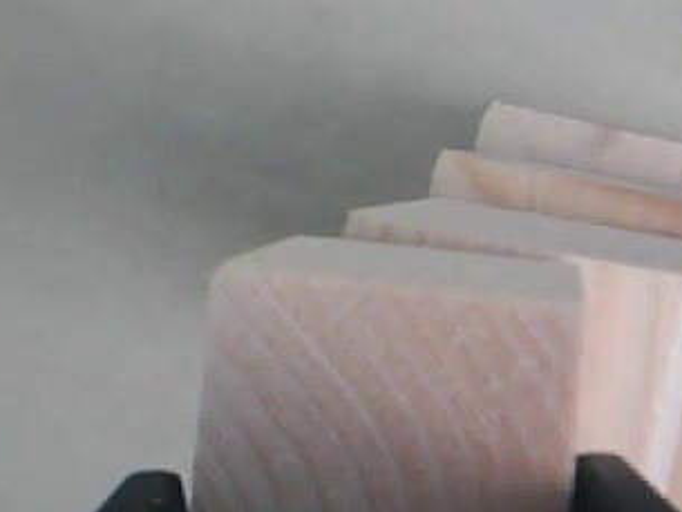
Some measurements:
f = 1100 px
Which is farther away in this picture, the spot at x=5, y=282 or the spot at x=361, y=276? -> The spot at x=5, y=282
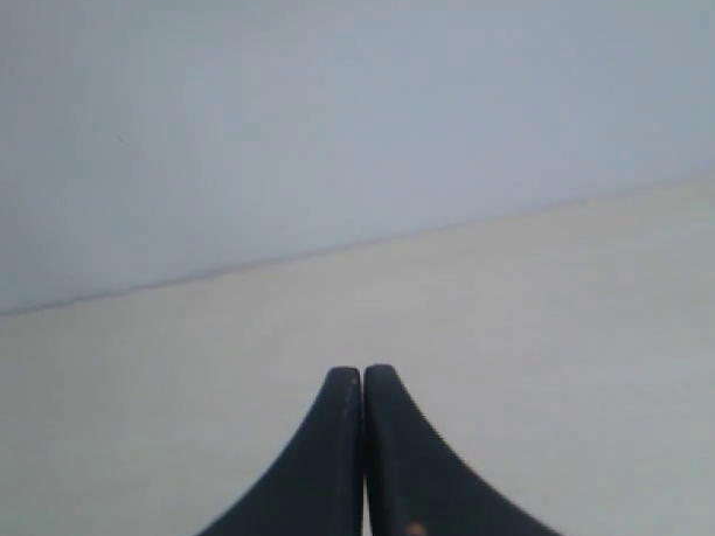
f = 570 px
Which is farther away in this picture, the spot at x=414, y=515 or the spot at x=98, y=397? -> The spot at x=98, y=397
